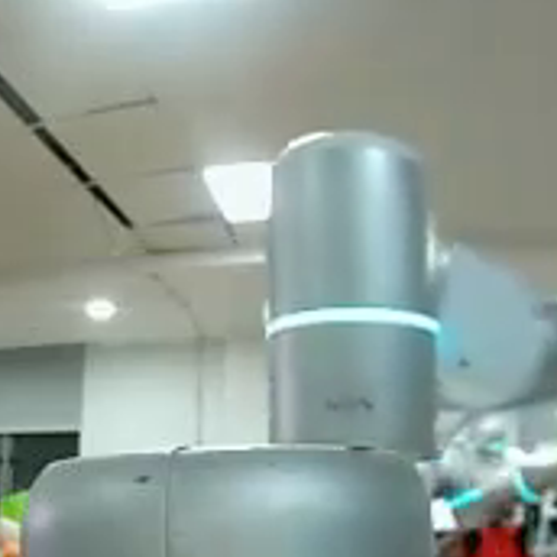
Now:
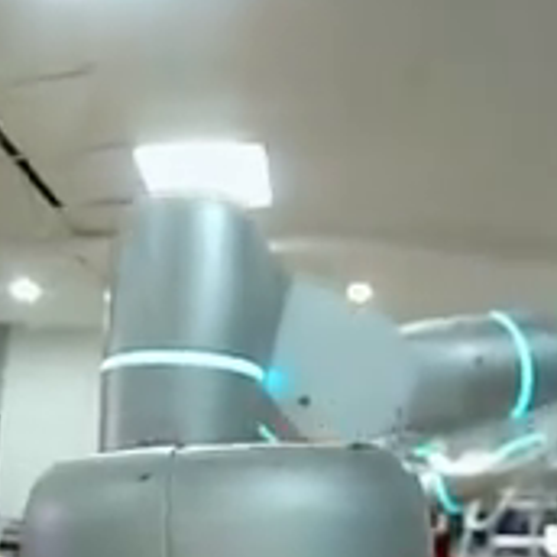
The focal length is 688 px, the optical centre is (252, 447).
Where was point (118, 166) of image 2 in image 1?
[188, 187]
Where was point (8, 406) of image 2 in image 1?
[88, 422]
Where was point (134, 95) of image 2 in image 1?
[198, 120]
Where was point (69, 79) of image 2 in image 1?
[136, 108]
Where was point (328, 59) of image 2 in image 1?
[382, 75]
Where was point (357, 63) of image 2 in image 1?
[410, 76]
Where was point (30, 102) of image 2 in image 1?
[99, 131]
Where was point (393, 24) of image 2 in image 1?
[441, 38]
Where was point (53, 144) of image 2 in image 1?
[123, 169]
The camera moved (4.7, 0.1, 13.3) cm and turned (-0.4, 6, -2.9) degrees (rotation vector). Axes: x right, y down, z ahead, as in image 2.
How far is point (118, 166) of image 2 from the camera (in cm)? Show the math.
In image 1: (188, 187)
Lens distortion: too large to triangulate
Depth ≈ 305.8 cm
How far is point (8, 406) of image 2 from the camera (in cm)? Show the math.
In image 1: (88, 422)
Lens distortion: too large to triangulate
Depth ≈ 510.0 cm
